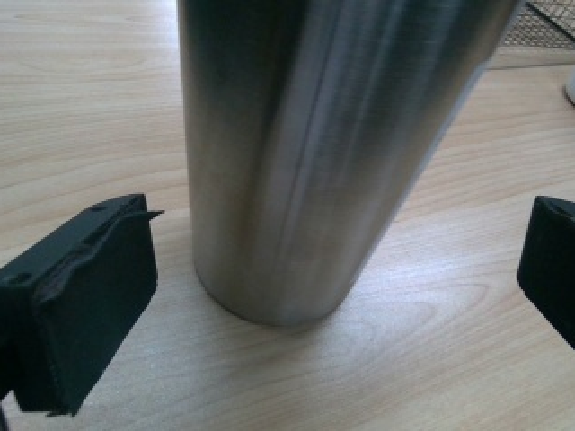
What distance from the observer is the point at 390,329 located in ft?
0.629

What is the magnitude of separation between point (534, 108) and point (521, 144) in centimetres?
6.6

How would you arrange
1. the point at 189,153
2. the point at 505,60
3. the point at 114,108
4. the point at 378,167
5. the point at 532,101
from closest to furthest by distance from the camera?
the point at 378,167
the point at 189,153
the point at 114,108
the point at 532,101
the point at 505,60

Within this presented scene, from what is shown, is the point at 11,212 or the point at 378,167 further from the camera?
the point at 11,212

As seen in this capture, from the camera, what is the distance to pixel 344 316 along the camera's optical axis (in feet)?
0.633

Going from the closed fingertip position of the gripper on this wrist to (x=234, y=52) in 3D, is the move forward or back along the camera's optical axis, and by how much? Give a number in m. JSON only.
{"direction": "back", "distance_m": 0.018}

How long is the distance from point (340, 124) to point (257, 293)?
0.090 metres

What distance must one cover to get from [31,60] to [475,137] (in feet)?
1.081

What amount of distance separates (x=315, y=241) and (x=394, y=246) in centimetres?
10.8

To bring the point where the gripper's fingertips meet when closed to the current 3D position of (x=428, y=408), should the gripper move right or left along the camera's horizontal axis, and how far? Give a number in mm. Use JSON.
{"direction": "right", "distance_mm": 52}

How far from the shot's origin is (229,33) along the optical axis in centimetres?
8.7

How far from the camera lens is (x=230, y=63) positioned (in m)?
0.092

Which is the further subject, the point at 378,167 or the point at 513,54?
the point at 513,54

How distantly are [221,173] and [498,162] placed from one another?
248 millimetres

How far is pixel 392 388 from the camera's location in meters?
0.174

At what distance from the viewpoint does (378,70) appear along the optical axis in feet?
0.272

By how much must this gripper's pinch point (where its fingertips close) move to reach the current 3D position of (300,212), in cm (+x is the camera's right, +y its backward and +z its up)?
(-0.8, -1.2, -0.4)

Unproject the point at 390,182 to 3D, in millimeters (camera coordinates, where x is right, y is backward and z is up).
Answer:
(31, -114, 10)

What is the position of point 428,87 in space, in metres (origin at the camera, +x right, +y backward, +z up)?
(0.033, -0.088, 0.030)

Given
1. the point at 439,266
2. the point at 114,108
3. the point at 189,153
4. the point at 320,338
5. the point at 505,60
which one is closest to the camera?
the point at 189,153

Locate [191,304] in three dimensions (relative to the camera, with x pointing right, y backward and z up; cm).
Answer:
(-4.5, -18.7, -4.2)

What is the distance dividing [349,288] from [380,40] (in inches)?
4.91

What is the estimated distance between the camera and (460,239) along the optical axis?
23.4 centimetres

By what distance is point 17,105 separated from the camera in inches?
9.83

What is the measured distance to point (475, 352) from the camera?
0.190 meters

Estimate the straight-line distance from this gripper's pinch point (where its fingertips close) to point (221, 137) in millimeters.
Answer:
34

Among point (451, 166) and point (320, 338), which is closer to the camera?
point (320, 338)
